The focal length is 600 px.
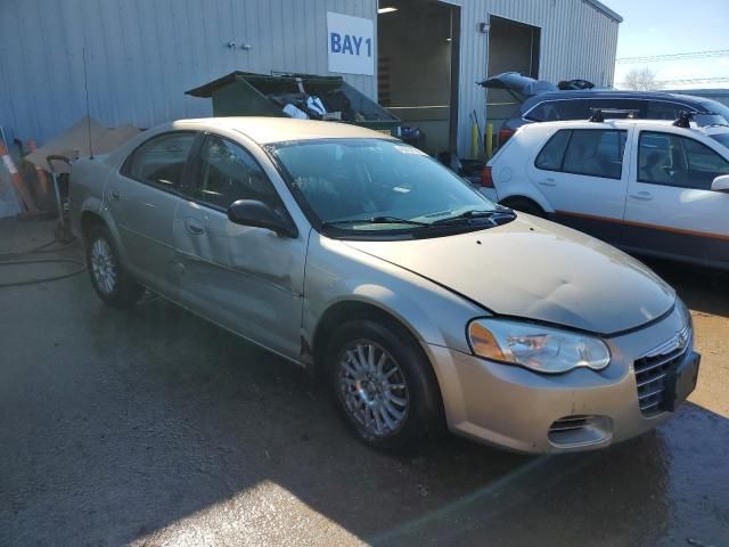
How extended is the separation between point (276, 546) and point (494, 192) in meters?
5.16

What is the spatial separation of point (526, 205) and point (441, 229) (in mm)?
3543

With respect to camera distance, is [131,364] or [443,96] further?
[443,96]

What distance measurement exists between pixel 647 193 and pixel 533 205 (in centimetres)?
117

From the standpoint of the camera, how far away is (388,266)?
2852 mm

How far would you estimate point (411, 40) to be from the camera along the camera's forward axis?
19.8 metres

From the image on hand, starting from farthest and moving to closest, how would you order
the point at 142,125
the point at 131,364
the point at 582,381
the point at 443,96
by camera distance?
the point at 443,96
the point at 142,125
the point at 131,364
the point at 582,381

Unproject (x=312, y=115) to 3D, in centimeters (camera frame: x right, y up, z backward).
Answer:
(-67, 204, -782)

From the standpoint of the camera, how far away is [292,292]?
127 inches

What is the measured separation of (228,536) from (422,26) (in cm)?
1929

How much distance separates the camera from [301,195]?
3.34 metres

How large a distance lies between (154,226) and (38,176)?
4.89m

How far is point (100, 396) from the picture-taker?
360cm

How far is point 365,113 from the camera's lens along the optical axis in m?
9.01

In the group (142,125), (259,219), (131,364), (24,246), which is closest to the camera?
(259,219)

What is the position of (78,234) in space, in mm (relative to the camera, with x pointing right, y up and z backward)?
(-2465, 338, -5199)

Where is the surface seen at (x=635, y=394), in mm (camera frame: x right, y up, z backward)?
(1152, -517, -2574)

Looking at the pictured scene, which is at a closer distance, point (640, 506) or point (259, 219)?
point (640, 506)

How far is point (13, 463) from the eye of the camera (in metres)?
2.92

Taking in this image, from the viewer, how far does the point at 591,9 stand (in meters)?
20.9

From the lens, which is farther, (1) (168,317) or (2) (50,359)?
(1) (168,317)

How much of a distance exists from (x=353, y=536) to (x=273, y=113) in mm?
6054

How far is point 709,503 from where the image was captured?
8.82 ft
